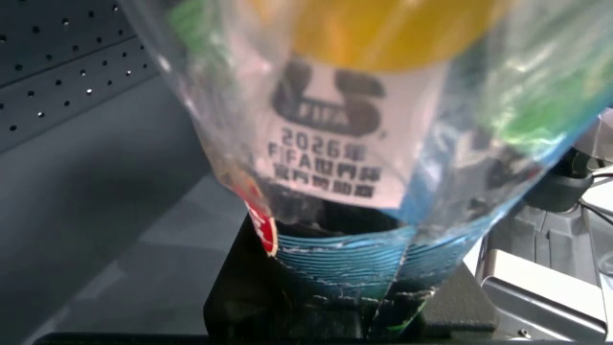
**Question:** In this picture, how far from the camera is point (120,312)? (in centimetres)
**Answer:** About 21.5 cm.

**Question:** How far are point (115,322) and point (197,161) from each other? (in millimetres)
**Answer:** Looks like 156 mm.

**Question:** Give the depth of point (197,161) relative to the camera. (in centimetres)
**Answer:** Its depth is about 31.5 cm.

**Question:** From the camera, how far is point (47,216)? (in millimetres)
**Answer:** Estimated at 249 mm.

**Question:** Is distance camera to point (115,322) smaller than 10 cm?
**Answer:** No.

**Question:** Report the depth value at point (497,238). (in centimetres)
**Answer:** The camera is 45.3 cm from point (497,238).

